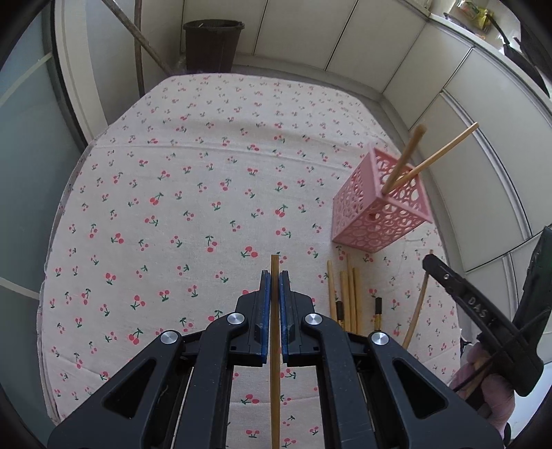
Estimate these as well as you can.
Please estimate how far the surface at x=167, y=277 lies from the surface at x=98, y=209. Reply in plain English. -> 5.3 in
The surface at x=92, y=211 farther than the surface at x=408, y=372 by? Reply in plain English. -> About 5.9 in.
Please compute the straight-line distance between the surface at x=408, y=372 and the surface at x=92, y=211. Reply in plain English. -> 12.5 in or so.
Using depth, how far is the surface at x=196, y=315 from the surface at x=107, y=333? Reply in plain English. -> I'd say 4.2 in.
